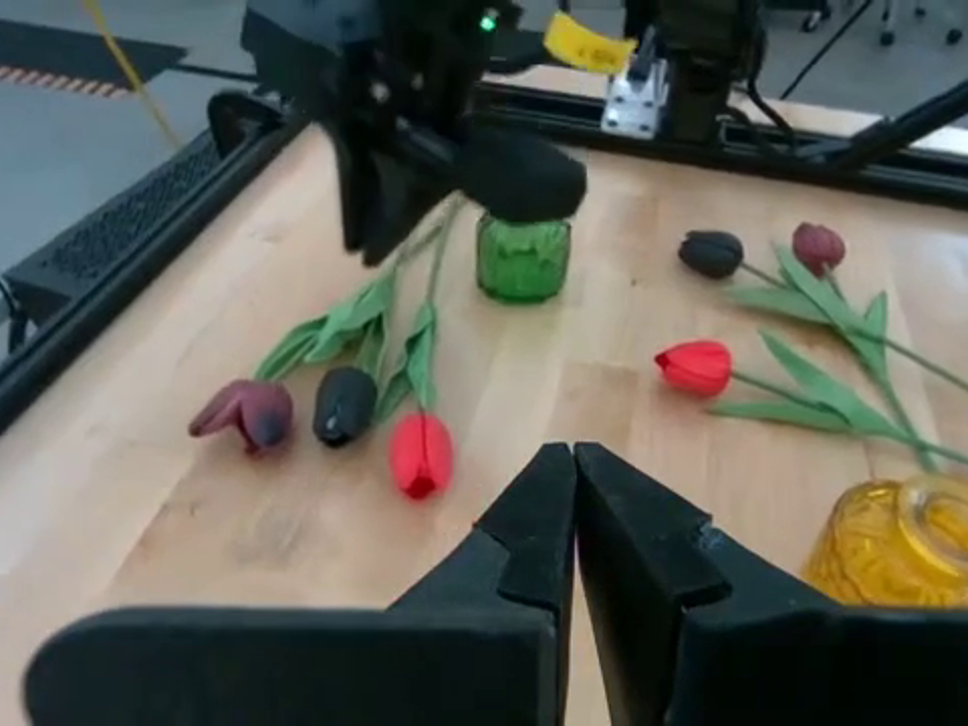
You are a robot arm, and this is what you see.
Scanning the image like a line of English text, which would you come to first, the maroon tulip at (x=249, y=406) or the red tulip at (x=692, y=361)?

the maroon tulip

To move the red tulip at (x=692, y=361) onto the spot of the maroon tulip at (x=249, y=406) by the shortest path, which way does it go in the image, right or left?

left

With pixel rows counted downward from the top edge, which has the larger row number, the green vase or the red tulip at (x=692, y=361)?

the red tulip

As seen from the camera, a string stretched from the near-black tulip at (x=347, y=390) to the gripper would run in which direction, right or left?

right

